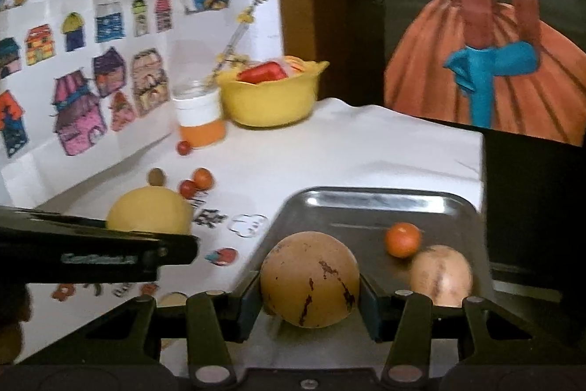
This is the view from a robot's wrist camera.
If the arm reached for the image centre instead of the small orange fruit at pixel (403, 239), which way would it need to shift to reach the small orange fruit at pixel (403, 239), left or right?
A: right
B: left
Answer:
A
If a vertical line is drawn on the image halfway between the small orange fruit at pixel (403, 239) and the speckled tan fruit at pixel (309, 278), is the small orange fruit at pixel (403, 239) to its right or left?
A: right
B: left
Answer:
A
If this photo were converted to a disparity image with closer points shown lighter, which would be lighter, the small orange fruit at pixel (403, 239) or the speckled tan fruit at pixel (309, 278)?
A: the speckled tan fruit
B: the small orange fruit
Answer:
A
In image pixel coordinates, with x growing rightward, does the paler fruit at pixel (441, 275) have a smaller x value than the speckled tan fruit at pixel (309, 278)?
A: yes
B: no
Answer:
B
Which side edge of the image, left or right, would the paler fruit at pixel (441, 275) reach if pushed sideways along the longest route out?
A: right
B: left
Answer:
B
